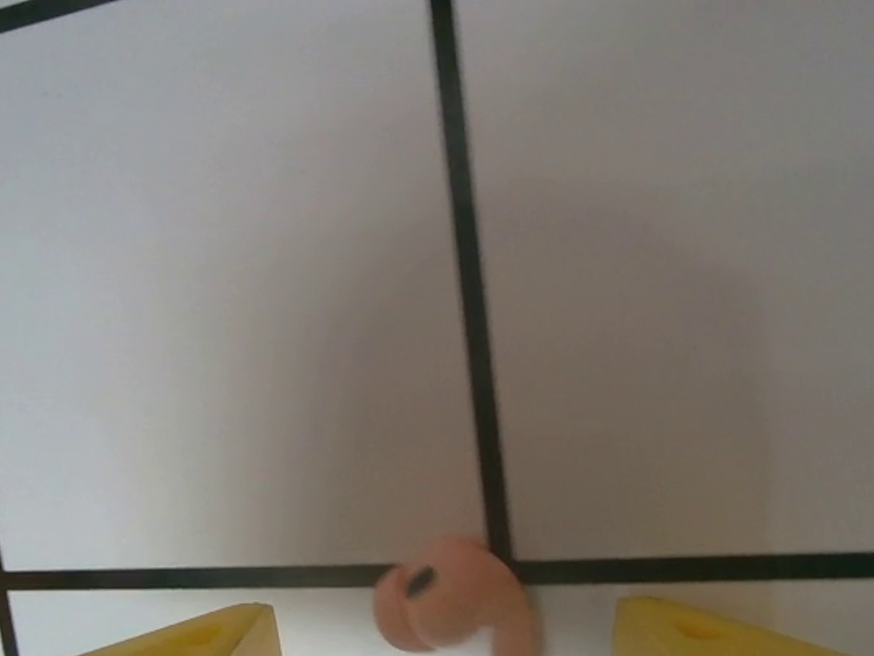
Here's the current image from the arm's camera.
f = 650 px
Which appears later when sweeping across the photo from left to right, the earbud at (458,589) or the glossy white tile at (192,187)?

the earbud

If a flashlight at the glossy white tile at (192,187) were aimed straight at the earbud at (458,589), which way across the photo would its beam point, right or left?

right

